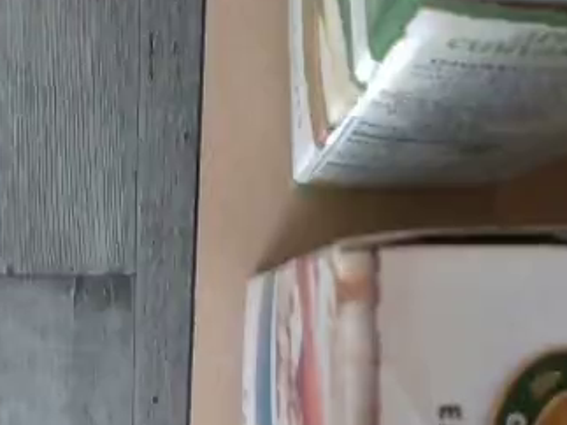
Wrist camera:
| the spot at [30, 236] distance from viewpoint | 40.2 centimeters |
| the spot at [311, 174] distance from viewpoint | 29.9 centimeters |
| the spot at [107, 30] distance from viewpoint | 41.1 centimeters |
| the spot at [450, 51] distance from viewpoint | 14.6 centimeters |
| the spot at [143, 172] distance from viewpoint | 40.6 centimeters |
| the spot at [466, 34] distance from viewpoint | 13.6 centimeters |
